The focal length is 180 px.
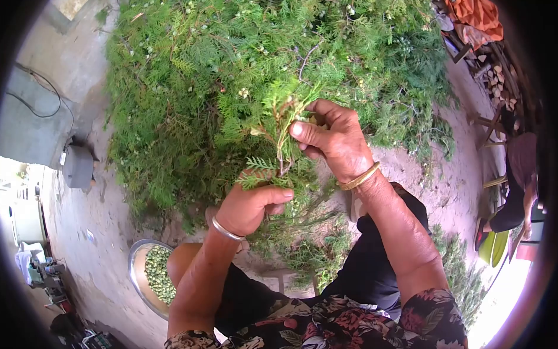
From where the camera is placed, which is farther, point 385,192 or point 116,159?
point 116,159

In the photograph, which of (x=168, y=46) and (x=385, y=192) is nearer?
(x=385, y=192)

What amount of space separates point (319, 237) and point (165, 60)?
0.825m

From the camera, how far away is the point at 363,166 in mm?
195

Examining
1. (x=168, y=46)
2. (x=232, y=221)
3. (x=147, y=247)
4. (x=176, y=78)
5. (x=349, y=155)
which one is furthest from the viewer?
(x=147, y=247)

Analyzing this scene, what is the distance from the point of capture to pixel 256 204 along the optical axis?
22.6 centimetres

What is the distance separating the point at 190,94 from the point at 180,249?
435mm

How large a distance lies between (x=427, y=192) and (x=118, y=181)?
1673 mm

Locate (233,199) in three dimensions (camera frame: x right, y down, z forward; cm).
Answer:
(-5.9, 3.3, 22.8)

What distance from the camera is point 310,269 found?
658mm

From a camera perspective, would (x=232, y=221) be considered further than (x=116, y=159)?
No

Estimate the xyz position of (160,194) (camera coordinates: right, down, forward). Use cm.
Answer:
(-46.5, 8.3, 60.5)

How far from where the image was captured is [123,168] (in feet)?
2.421

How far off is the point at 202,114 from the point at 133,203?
2.048ft

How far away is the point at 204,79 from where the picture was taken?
17.93 inches

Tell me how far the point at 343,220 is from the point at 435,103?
87.4 centimetres

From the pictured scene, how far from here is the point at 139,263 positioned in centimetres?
61.6

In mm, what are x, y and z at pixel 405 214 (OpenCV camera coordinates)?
(171, 55, 198)

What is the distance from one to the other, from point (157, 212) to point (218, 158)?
0.481 meters

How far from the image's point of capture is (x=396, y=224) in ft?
0.673

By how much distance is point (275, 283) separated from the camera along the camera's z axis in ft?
2.239

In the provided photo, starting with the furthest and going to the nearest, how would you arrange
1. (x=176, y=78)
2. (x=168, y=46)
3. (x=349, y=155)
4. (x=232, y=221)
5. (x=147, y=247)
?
(x=147, y=247), (x=176, y=78), (x=168, y=46), (x=232, y=221), (x=349, y=155)

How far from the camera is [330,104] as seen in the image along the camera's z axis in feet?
0.694
